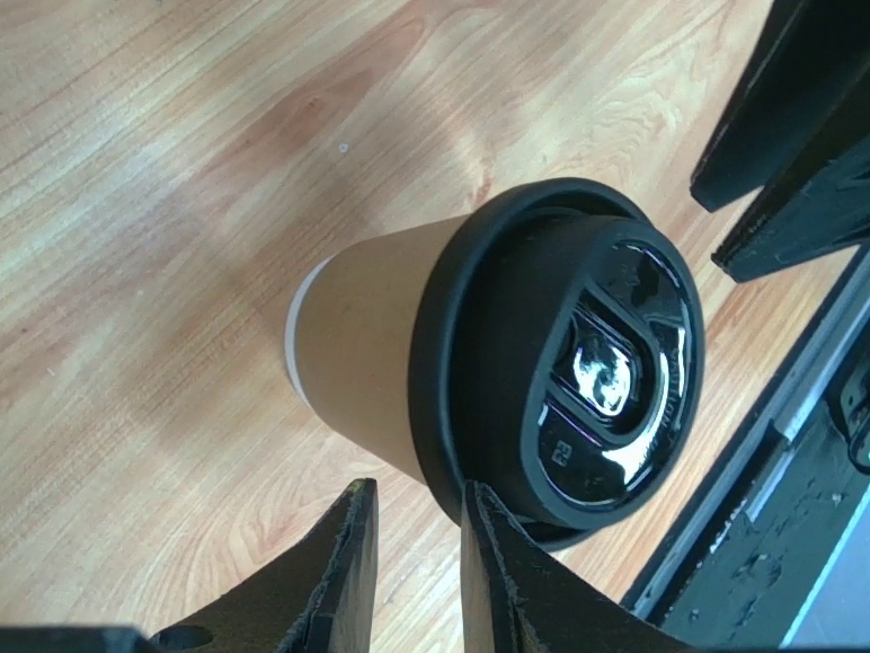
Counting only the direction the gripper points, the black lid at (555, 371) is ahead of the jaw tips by 0.9 inches.
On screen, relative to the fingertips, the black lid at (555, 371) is higher.
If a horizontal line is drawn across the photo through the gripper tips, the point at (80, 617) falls below it.
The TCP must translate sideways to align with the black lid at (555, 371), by 1.1 inches right.
